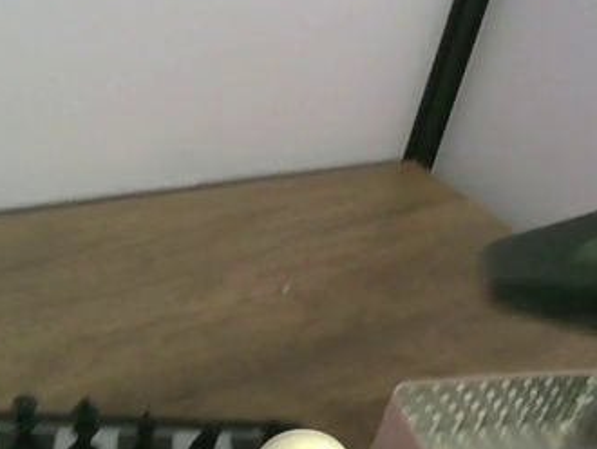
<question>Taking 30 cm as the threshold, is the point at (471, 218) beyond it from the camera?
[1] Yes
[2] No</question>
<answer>1</answer>
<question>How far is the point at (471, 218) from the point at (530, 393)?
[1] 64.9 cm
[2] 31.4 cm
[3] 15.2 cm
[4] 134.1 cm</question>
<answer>2</answer>
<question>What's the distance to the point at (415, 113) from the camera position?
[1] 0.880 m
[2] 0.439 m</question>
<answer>1</answer>
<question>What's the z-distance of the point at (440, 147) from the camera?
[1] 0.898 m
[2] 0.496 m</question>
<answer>1</answer>
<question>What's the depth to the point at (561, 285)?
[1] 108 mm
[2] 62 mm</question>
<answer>1</answer>
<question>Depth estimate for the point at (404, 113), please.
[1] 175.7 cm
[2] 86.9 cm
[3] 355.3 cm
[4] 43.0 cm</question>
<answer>2</answer>
